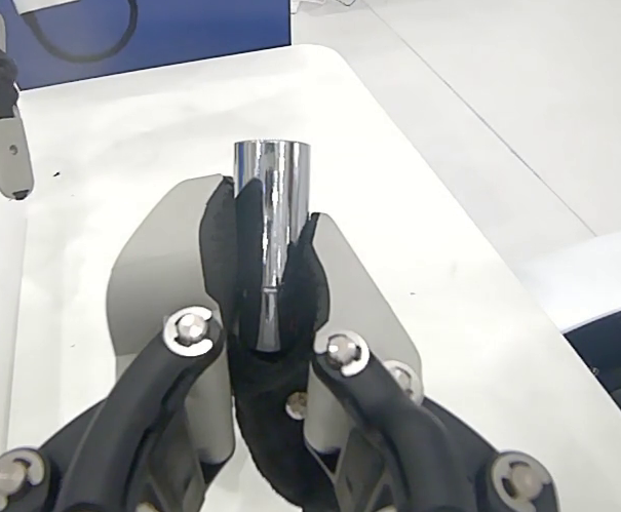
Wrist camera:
what is distance of the spot at pixel x=449, y=148 to the camera
A rough figure will do. approximately 155cm
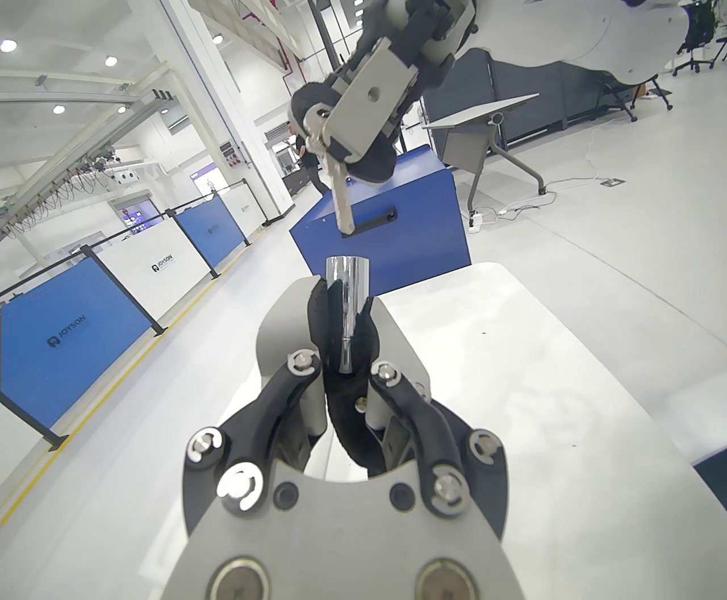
what is distance of the spot at pixel x=225, y=226 to the camera
A rough figure will do. approximately 499cm
